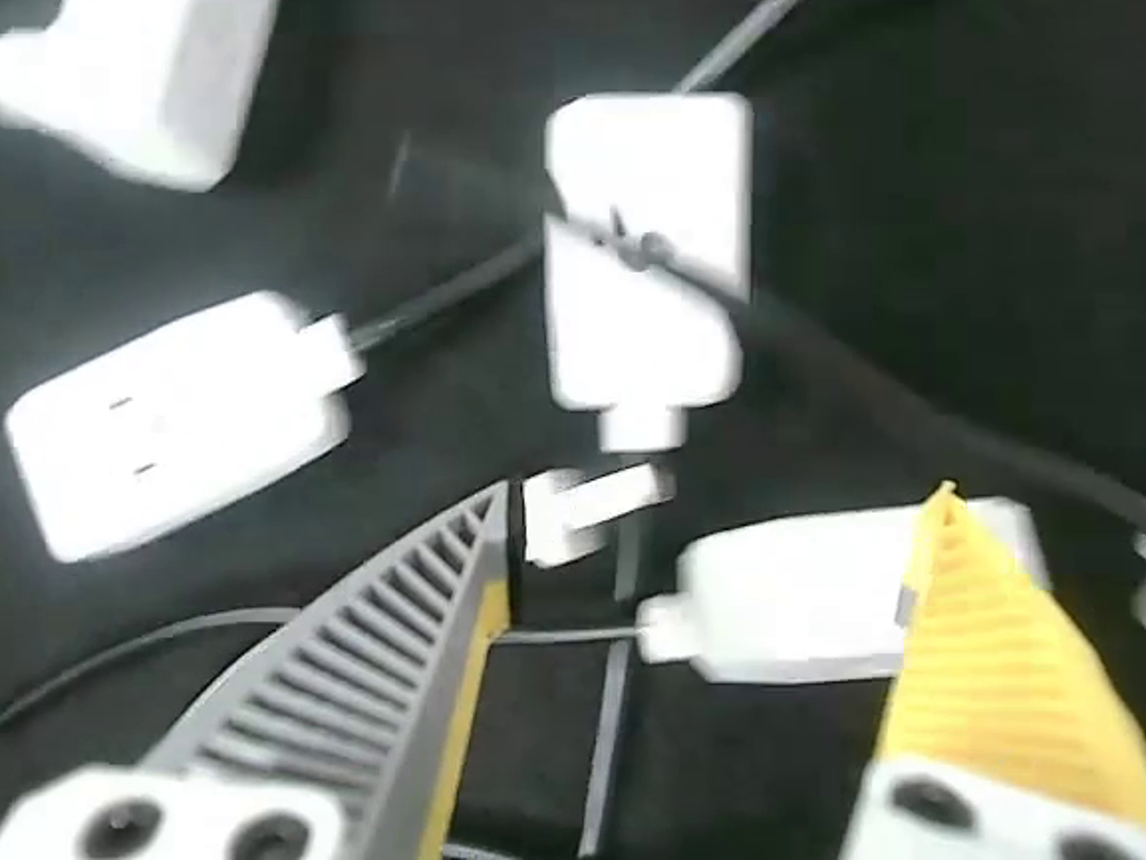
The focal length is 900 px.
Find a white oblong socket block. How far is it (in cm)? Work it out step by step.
Pixel: (795, 602)
Edges: (777, 519), (783, 682)
Size in the image = √((783 - 777)² + (682 - 519)²) = 163 px
Actual size ≈ 2.6 cm
Distance = focal length · actual size / size in the image = 900 · 2.6 / 163 = 14.4 cm
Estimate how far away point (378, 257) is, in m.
0.17
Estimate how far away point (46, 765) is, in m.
0.16
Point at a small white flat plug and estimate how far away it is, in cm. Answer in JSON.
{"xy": [586, 507], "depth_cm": 14.1}
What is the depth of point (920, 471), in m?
0.15
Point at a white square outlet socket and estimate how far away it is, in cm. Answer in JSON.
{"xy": [648, 207], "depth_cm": 13.9}
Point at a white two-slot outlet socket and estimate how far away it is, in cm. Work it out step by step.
Pixel: (169, 424)
Edges: (29, 494), (348, 343)
Size in the image = √((348 - 29)² + (494 - 343)²) = 353 px
Actual size ≈ 5.7 cm
Distance = focal length · actual size / size in the image = 900 · 5.7 / 353 = 14.5 cm
